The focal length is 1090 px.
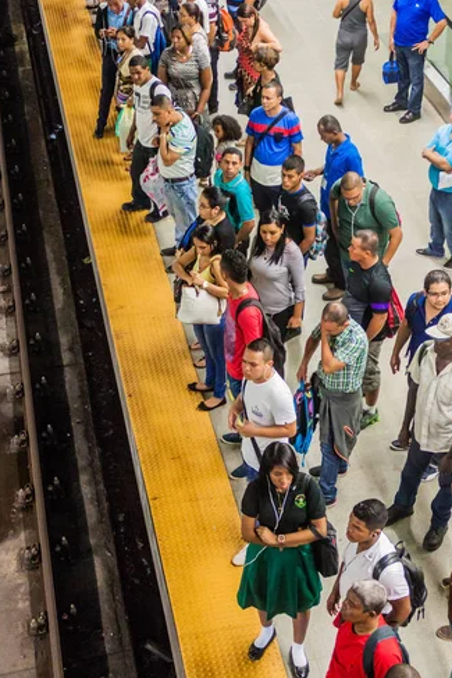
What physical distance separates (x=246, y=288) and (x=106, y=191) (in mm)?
4245

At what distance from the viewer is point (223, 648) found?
6202mm

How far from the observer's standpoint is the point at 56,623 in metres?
6.64

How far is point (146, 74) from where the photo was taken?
8.51 m

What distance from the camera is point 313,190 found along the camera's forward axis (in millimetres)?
10183

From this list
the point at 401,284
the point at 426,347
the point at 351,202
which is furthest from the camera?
the point at 401,284

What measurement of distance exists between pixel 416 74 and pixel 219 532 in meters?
6.01

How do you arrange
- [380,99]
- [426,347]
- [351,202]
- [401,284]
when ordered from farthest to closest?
[380,99], [401,284], [351,202], [426,347]

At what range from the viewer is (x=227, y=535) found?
6.86m

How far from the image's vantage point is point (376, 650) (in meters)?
4.56

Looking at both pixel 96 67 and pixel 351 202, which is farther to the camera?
pixel 96 67

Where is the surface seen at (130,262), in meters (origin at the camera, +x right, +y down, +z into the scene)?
(-0.82, -0.66, 9.33)

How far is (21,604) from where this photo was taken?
267 inches

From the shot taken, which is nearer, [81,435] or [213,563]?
[213,563]

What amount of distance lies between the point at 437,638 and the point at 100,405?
4089 mm

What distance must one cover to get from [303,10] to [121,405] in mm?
7051

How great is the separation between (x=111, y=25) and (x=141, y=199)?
5.59ft

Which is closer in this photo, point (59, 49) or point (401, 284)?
point (401, 284)

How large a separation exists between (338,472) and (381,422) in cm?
71

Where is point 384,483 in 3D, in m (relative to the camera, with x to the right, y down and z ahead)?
(1.04, 0.94, 7.14)

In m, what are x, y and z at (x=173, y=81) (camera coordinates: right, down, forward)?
(-0.45, -2.20, 9.28)

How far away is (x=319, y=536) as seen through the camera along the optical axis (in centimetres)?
530

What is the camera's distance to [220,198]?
275 inches
